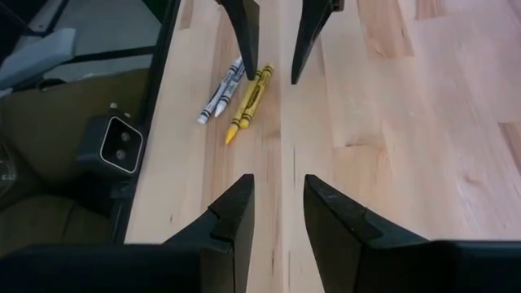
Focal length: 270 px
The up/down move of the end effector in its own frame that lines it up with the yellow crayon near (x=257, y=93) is 1.1 cm up.
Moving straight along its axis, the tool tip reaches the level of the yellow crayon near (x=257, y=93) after 17.1 cm.
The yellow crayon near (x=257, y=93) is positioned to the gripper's left.
